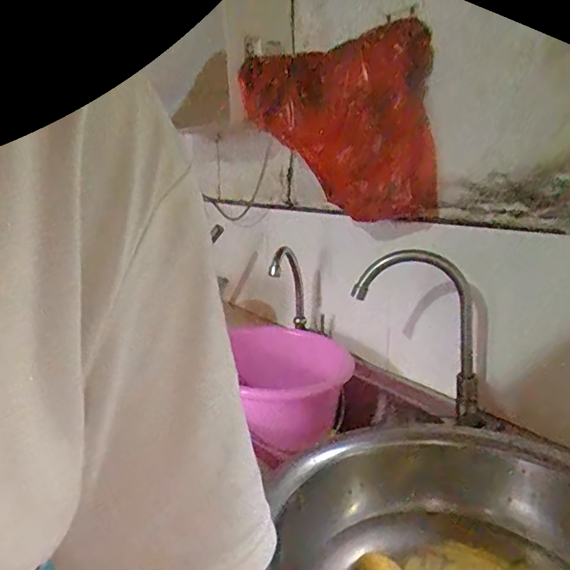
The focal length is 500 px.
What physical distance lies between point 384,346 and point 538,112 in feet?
1.628

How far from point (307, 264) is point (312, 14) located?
1.694 ft

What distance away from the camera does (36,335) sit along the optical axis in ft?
0.492

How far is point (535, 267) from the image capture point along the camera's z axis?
0.711 m

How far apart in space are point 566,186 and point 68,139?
0.642 metres

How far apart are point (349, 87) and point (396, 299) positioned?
38.3 centimetres

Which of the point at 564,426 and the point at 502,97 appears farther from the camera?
the point at 564,426

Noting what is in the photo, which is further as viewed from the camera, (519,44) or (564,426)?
(564,426)

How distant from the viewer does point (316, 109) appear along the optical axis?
2.930 ft

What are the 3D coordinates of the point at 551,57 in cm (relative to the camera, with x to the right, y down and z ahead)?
(33.6, -28.7, 62.7)

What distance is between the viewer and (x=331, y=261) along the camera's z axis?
1086 mm

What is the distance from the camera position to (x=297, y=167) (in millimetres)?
1154

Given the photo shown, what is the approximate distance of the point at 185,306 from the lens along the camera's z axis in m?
0.197

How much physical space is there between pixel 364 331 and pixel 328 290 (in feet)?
0.421

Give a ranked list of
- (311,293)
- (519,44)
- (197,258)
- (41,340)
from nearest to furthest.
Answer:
(41,340) → (197,258) → (519,44) → (311,293)

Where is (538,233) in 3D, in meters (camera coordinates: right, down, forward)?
(0.340, -0.070, 0.667)

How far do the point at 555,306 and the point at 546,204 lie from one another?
0.149 m

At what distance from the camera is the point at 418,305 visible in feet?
2.876

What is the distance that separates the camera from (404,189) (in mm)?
788

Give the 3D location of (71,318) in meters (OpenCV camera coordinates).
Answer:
(-0.068, 0.011, 0.159)

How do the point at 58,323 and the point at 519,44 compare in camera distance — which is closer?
the point at 58,323

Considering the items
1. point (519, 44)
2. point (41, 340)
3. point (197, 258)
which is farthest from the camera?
point (519, 44)

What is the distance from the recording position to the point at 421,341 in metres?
0.889
